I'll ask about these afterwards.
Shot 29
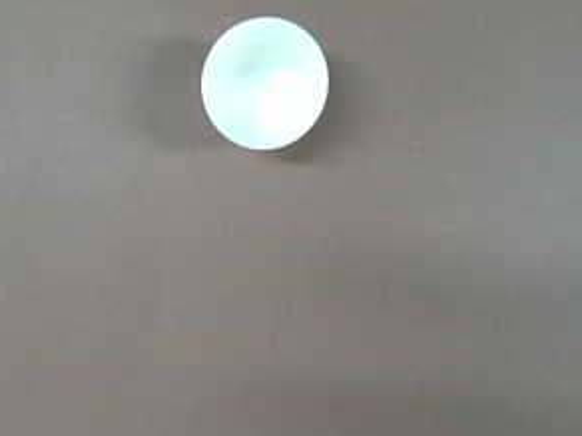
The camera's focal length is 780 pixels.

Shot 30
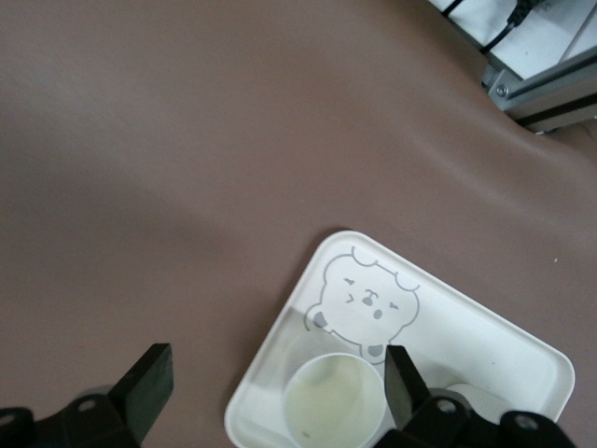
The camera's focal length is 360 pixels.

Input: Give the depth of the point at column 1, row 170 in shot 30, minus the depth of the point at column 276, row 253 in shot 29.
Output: -28 centimetres
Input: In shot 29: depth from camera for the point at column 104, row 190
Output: 56 centimetres
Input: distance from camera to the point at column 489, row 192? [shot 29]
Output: 58 centimetres
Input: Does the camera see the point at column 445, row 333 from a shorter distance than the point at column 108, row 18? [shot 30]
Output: Nope
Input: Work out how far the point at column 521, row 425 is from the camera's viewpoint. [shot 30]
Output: 9 centimetres
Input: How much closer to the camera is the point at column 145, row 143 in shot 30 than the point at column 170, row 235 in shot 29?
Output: 25 centimetres
